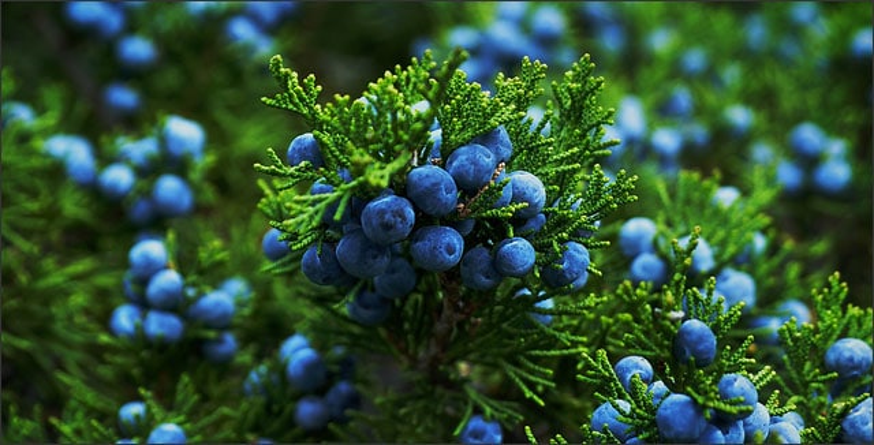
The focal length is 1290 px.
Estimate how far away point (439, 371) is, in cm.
22.8
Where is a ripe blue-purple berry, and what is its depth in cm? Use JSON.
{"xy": [388, 220], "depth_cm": 18.5}
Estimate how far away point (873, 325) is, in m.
0.227
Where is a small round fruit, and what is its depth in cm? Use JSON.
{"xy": [436, 247], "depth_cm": 18.9}
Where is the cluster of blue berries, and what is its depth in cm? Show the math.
Pixel: (429, 227)
Opposite edges: (262, 243), (579, 243)
Apparent span = 579 - 262 = 317 px
Actual span ≈ 4.7 cm
Distance from the camera = focal length × actual span / apparent span = 1290 × 4.7 / 317 = 19.1 cm
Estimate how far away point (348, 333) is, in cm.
22.9
